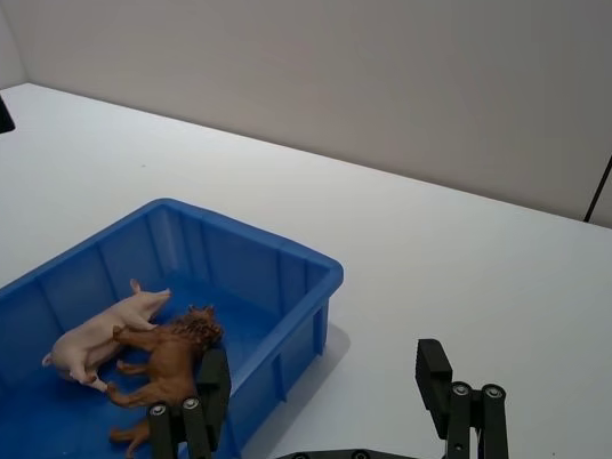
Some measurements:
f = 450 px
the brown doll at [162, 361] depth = 29.7 cm
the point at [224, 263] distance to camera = 36.5 cm
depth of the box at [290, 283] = 33.4 cm
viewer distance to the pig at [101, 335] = 30.6 cm
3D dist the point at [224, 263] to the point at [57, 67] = 67.7 cm
